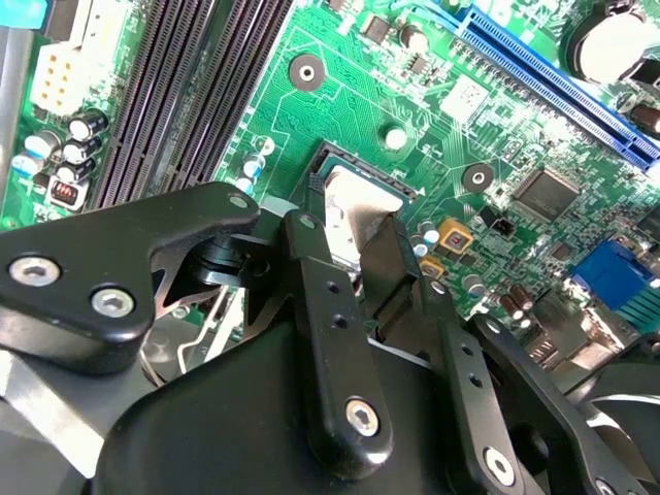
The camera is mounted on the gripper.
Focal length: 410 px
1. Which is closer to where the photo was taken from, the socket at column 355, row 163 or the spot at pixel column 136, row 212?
the spot at pixel column 136, row 212
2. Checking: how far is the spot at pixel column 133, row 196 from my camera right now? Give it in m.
roughly 0.151m
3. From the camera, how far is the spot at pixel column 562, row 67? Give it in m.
roughly 0.136m
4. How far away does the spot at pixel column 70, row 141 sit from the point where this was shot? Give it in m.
roughly 0.135m
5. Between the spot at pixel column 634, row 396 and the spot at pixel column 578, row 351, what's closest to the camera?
the spot at pixel column 634, row 396
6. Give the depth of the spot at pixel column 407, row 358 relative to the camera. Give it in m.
roughly 0.093m
